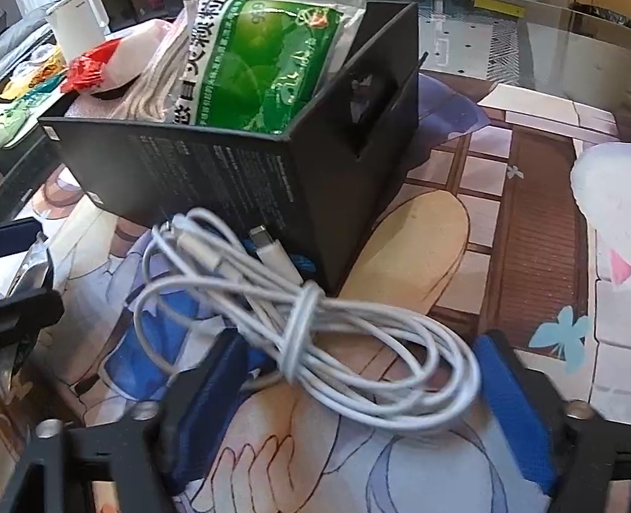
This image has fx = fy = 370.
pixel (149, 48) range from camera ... 0.150 m
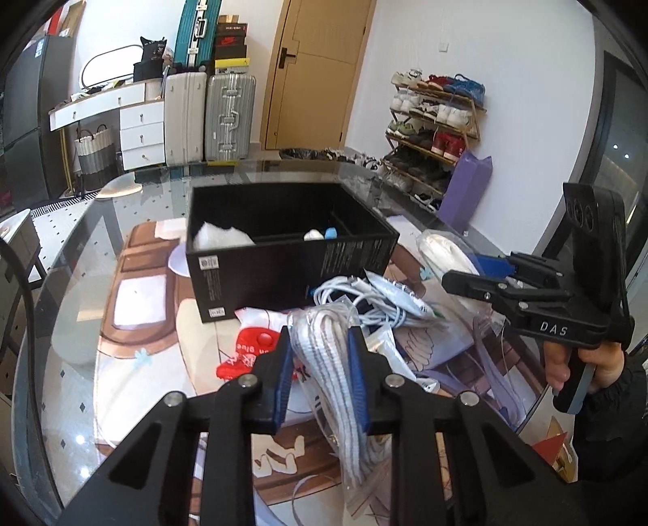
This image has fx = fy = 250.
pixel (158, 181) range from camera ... 0.406 m
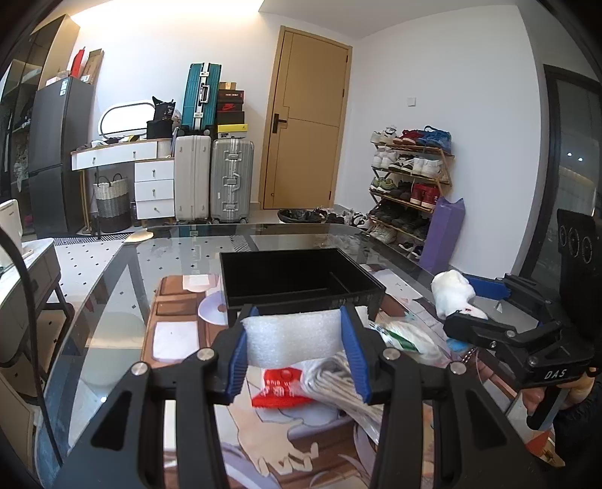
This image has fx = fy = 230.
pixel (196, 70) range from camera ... 1.277 m
